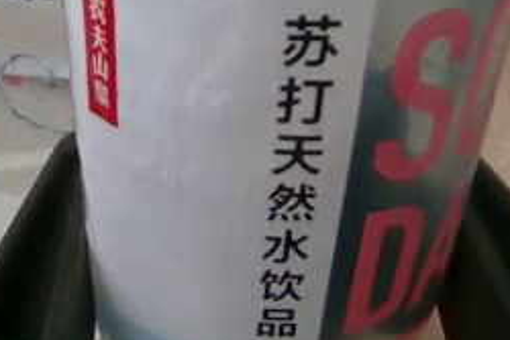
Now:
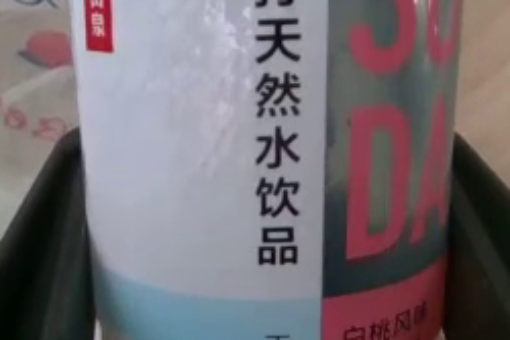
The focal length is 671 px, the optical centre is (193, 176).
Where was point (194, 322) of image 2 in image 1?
moved
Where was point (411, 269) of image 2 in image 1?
on the gripper
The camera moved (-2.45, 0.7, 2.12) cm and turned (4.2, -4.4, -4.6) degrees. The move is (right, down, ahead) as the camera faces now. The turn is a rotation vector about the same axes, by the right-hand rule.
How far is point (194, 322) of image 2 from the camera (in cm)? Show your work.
Same point in image 1: it moved, so can't triangulate
Depth ≈ 8.5 cm
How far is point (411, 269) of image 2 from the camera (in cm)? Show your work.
Same point in image 1: it moves with the camera, so can't triangulate
Depth ≈ 8.8 cm
